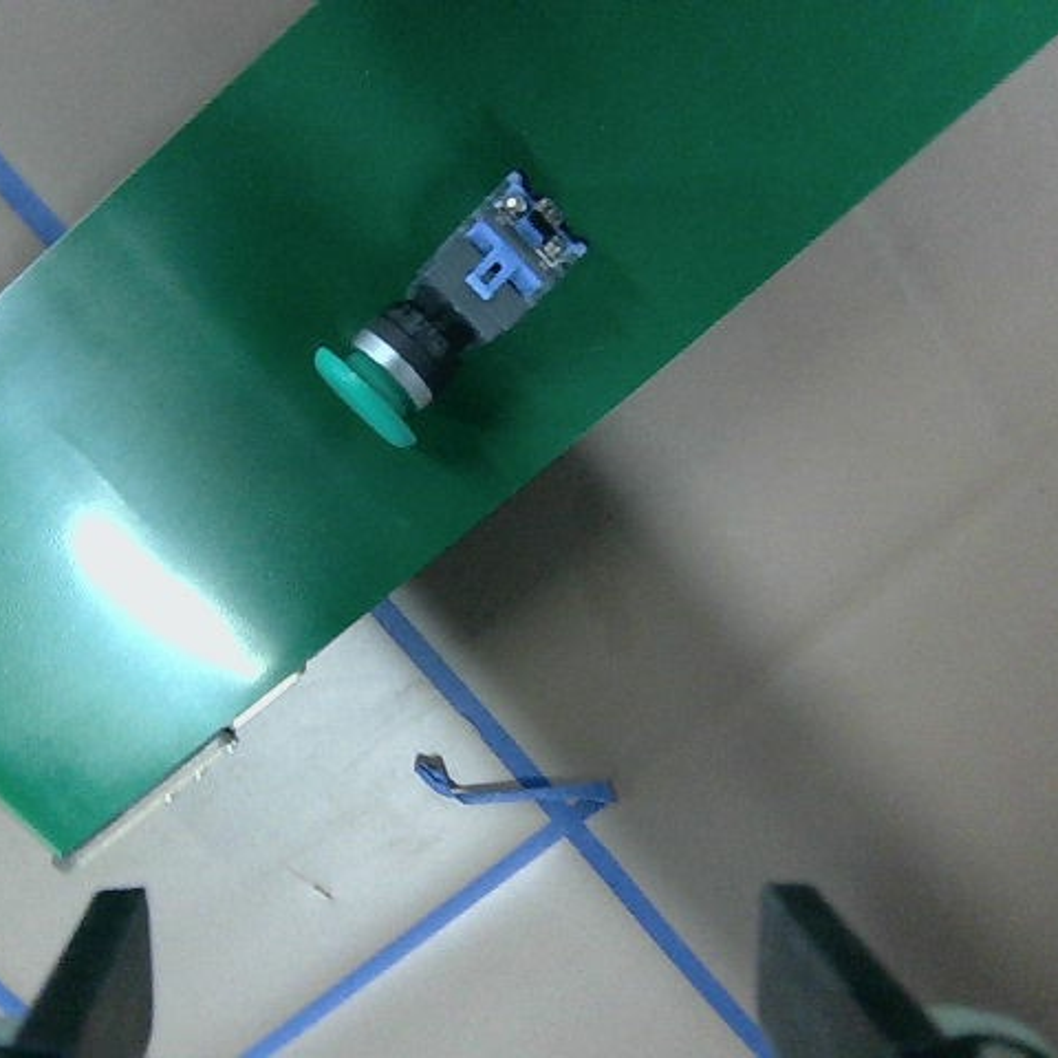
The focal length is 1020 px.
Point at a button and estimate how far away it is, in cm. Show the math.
Location: (452, 331)
Endpoints: (352, 409), (556, 205)
Size in the image = √((556 − 352)² + (409 − 205)²) = 288 px
Real size ≈ 8.7 cm
Depth = focal length × real size ÷ size in the image = 1020 × 8.7 ÷ 288 = 30.8 cm
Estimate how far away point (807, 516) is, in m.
0.420
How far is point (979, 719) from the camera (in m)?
0.450
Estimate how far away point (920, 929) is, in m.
0.475
